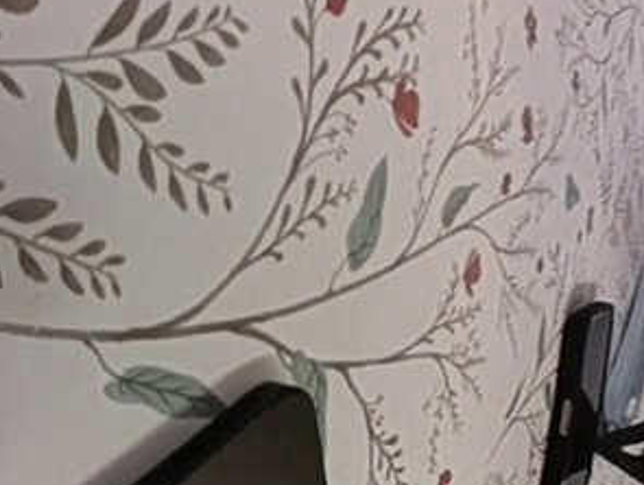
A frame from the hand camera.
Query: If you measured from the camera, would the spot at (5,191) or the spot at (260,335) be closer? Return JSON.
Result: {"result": "spot at (5,191)"}
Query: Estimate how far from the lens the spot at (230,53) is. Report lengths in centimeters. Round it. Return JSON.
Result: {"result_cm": 14}
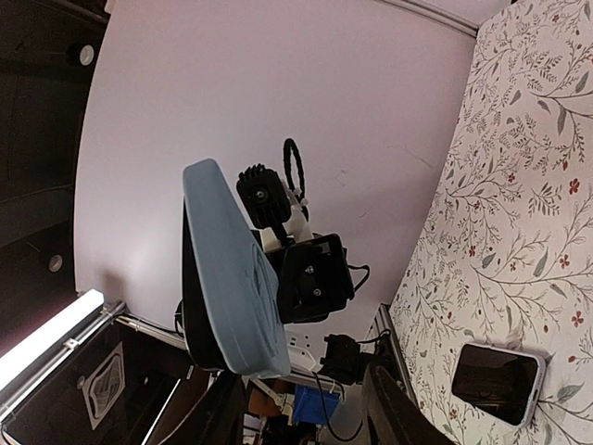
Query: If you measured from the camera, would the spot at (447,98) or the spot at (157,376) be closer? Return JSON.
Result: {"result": "spot at (447,98)"}
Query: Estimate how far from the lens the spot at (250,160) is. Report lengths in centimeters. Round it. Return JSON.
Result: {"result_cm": 72}
